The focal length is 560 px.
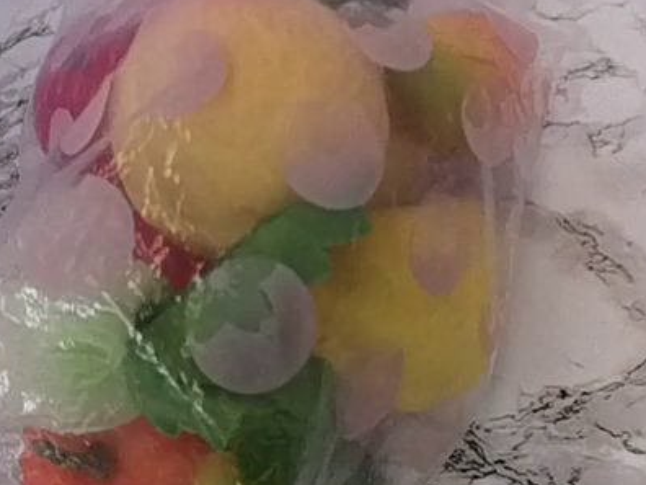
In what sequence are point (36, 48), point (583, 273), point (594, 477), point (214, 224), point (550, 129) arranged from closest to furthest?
1. point (214, 224)
2. point (594, 477)
3. point (583, 273)
4. point (550, 129)
5. point (36, 48)

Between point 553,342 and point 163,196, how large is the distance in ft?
0.547

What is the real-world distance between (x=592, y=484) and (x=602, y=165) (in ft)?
0.457

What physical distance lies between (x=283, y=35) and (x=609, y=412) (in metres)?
0.183

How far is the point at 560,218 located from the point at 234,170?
166 millimetres

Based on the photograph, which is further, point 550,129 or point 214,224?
point 550,129

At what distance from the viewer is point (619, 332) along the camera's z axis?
0.681 feet

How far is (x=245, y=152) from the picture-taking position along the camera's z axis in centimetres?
11.9

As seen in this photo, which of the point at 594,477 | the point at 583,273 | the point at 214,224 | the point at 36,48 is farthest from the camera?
the point at 36,48

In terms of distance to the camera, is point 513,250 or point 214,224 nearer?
point 214,224

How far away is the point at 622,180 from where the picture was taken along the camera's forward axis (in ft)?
0.759

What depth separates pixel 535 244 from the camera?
0.229 m

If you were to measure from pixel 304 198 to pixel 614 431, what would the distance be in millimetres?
163

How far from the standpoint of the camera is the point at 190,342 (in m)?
0.113

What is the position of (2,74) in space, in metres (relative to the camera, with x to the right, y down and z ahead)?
(-0.230, -0.126, 0.351)

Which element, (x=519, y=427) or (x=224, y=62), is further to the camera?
(x=519, y=427)

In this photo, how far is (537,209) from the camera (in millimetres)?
235

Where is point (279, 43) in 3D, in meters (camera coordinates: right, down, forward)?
(-0.009, -0.044, 0.120)

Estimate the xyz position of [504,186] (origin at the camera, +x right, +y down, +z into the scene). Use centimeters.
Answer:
(7.8, -2.5, 23.3)

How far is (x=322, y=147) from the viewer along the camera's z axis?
122mm

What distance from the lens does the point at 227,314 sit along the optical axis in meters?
0.114

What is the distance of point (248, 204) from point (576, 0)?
25.5 cm

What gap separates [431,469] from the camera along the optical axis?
0.660 ft
